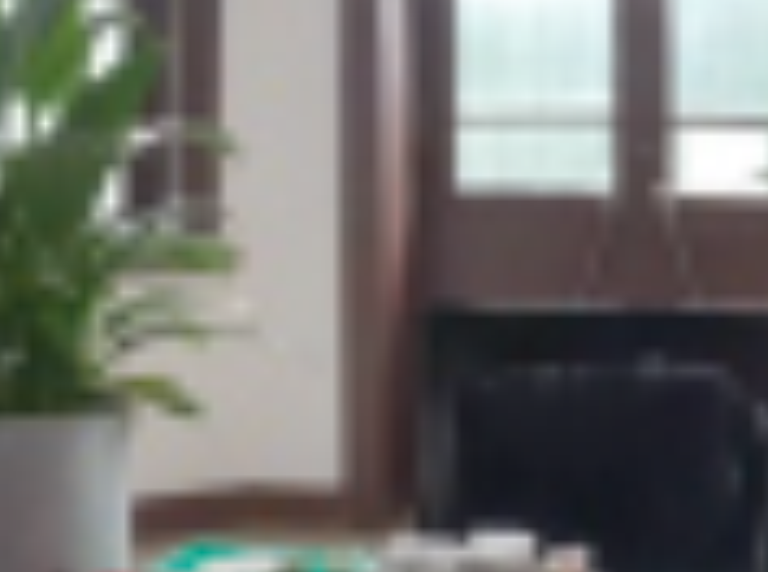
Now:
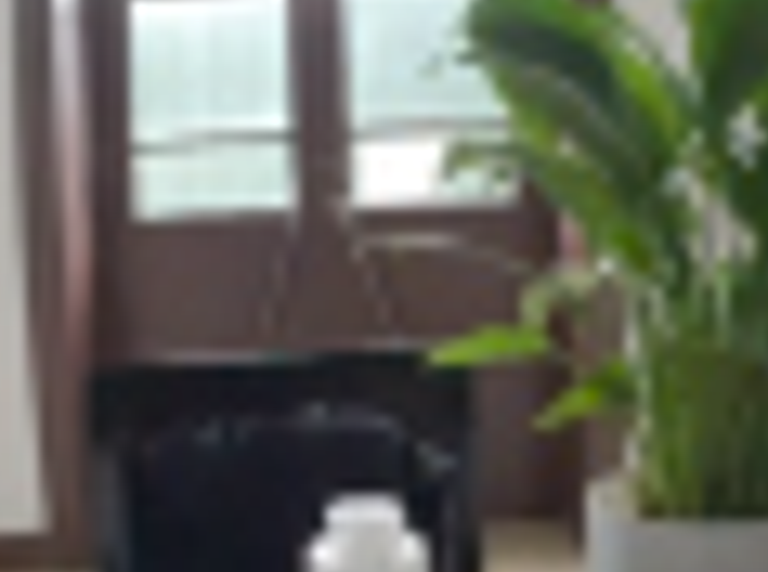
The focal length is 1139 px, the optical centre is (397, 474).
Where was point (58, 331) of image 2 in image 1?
[372, 294]
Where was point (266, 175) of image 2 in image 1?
[587, 157]
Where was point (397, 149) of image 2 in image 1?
[718, 139]
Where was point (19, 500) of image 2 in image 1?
[318, 454]
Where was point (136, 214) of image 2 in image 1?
[456, 185]
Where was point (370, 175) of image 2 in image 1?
[691, 164]
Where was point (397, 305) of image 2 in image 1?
[709, 296]
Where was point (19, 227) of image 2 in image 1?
[338, 188]
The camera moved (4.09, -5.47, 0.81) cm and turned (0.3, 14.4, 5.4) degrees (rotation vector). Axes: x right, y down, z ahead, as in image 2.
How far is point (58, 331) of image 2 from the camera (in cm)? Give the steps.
Match in image 1: (372, 294)
Lens distortion: too large to triangulate
Estimated depth ~ 353.8 cm
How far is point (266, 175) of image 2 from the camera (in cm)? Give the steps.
Match in image 1: (587, 157)
Lens distortion: too large to triangulate
Estimated depth ~ 373.8 cm
